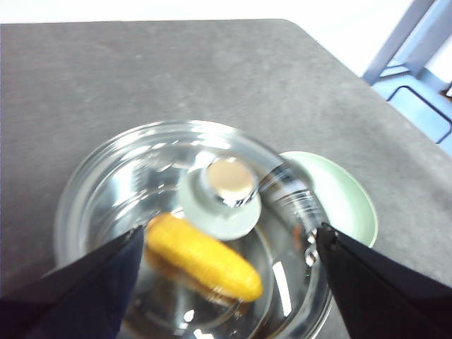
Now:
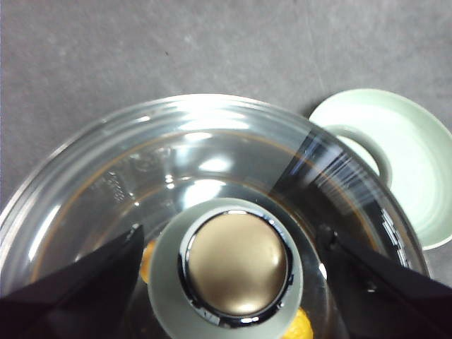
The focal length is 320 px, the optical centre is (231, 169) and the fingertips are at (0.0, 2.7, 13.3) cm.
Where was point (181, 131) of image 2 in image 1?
[190, 143]
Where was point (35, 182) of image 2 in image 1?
[94, 156]
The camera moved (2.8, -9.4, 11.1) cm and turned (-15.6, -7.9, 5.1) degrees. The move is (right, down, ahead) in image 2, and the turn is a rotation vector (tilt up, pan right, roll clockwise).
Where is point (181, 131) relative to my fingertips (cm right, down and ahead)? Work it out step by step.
Same point in image 1: (190, 143)
Lens distortion: small
Corrected for the turn = (190, 143) rotated by (15.6, 7.9, -5.1) degrees = (227, 54)
Parallax in y = 54 - 131 = -77 px
Pixels from centre = 54 - 169 = -115 px
Depth = (focal length * move down - pixels from centre * move ahead) / parallax = (320 * (-9.4) - (-115) * 11.1) / (-77) = (-3008 - (-1276.5)) / (-77) = -1731.5 / (-77) = 22.5 cm
Right of the camera = (x - centre x) * depth / focal length = (181 - 231) * 22.5 / 320 = -3.5 cm
Down from the camera = (y - centre y) * depth / focal length = (131 - 169) * 22.5 / 320 = -2.7 cm
Offset = (right, down, depth) - fingertips = (-3.5, -2.7, 22.5) - (0.0, 2.7, 13.3) = (-3.5, -5.4, 9.2) cm
Would the fingertips close on that exact spot? no
